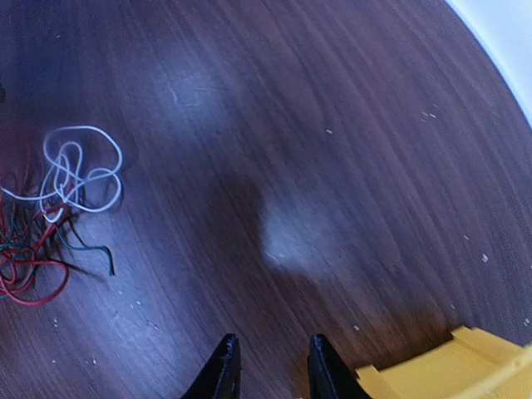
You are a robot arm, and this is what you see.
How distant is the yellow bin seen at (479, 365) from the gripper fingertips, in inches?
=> 6.2 in.
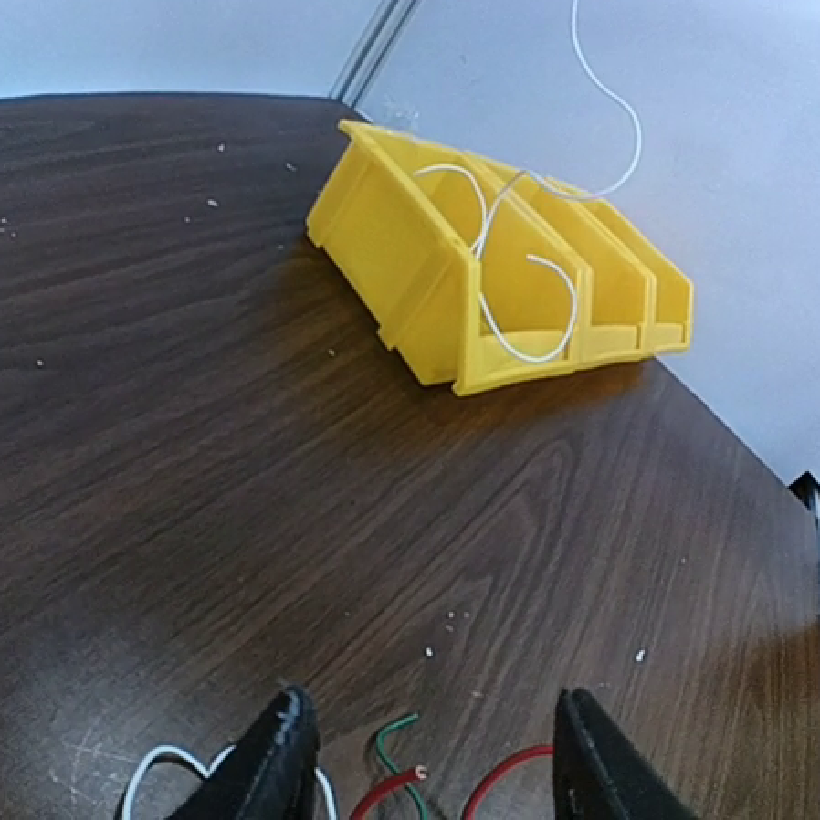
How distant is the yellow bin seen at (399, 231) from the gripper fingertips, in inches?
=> 10.9 in.
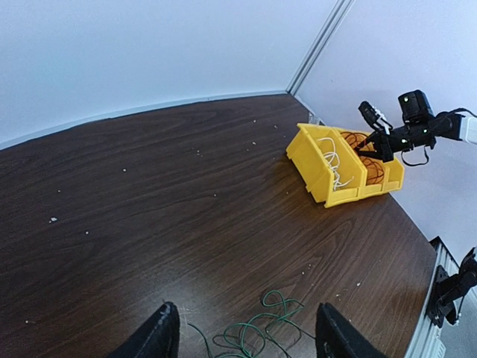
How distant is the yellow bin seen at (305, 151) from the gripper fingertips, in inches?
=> 17.2 in.
